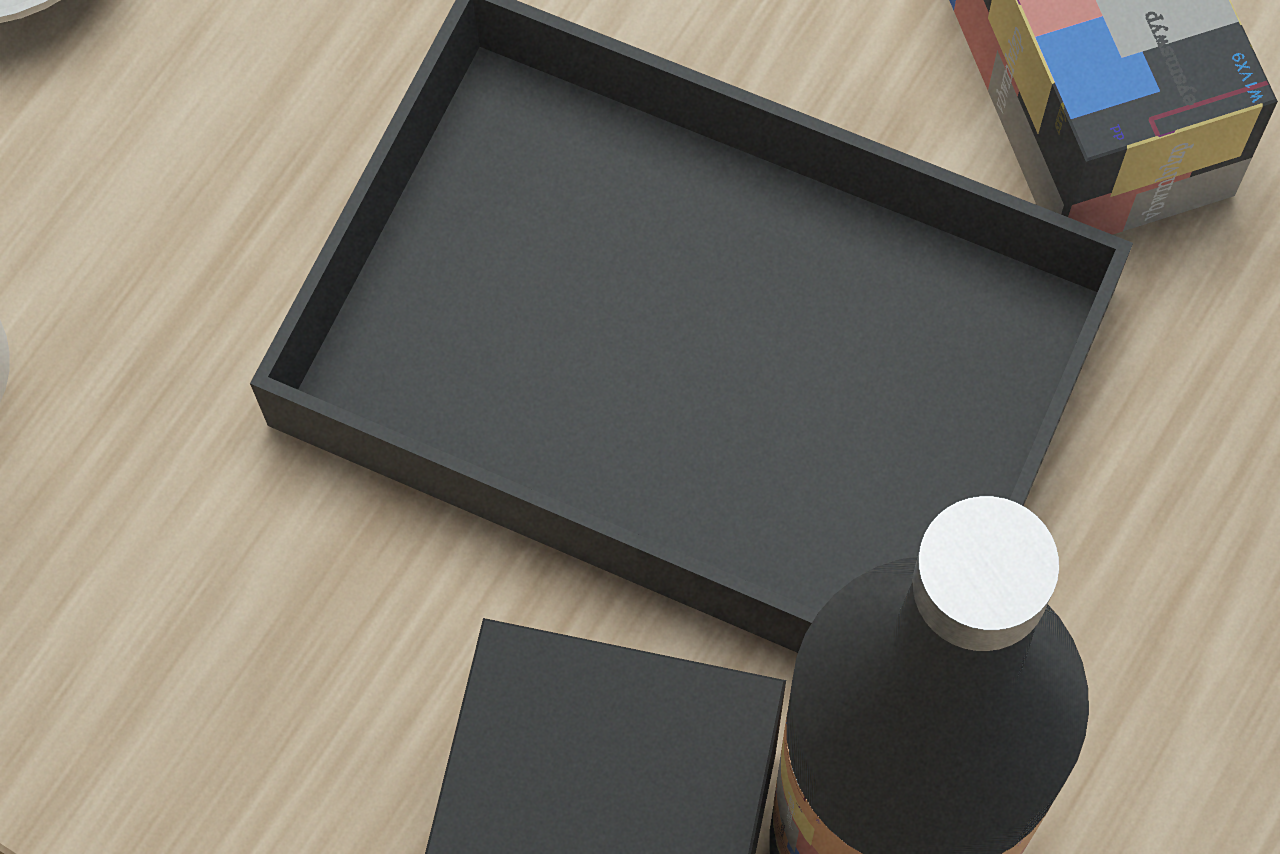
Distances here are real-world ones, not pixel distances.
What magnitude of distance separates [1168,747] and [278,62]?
1.292 feet

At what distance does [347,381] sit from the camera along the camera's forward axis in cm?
90.5

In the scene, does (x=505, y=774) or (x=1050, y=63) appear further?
(x=1050, y=63)

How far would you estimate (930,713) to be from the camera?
62.6 cm

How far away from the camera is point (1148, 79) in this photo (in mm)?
862

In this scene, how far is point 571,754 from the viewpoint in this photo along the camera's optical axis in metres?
0.77

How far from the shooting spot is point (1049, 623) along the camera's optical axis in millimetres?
662

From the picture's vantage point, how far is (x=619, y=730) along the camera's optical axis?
76.7 cm

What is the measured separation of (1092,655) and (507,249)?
0.24 meters

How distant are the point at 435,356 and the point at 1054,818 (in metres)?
0.26

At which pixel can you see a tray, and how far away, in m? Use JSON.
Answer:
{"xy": [679, 322], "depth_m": 0.911}

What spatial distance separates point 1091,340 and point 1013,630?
31.6 cm

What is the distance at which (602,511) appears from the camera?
34.94 inches

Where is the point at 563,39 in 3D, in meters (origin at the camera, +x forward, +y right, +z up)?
(0.915, -0.026, 0.134)

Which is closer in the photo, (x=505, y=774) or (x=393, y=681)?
(x=505, y=774)

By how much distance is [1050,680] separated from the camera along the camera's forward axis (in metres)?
0.64

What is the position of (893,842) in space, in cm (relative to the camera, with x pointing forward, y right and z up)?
(67.1, 6.4, -10.6)
